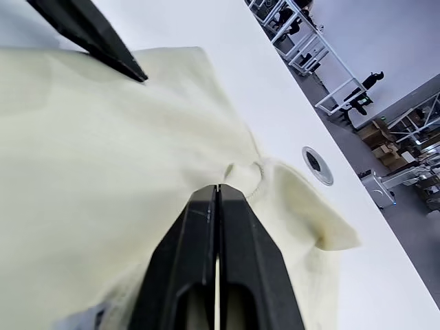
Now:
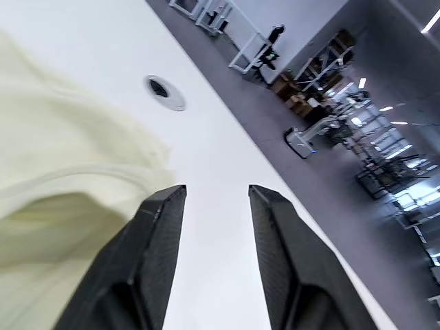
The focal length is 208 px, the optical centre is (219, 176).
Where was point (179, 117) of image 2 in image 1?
[332, 192]
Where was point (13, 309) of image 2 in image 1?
out of view
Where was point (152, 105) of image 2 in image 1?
[313, 180]
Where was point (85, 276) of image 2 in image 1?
on the gripper
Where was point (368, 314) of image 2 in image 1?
on the gripper
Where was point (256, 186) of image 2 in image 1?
on the gripper
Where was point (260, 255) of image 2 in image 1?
on the gripper
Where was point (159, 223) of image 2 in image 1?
on the gripper
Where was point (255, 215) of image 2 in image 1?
on the gripper
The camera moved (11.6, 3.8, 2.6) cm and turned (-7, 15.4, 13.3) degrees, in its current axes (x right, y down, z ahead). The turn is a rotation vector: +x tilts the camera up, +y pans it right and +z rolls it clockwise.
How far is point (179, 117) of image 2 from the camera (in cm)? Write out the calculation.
In image 1: (332, 192)
Lens distortion: small
Without the rotation = (332, 192) rotated by (7, -15.4, -13.3) degrees = (266, 148)
Disparity in x = 266 - 179 = 87 px
Pixels from centre = 266 - 219 = 47 px
Depth = (focal length * move right - pixels from centre * move ahead) / disparity = (208 * 11.6 - 47 * 2.6) / 87 = (2412.8 - 122.2) / 87 = 2290.6 / 87 = 26.3 cm
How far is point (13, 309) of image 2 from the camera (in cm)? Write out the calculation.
In image 1: out of view, so can't triangulate
Estimated depth: about 7.8 cm
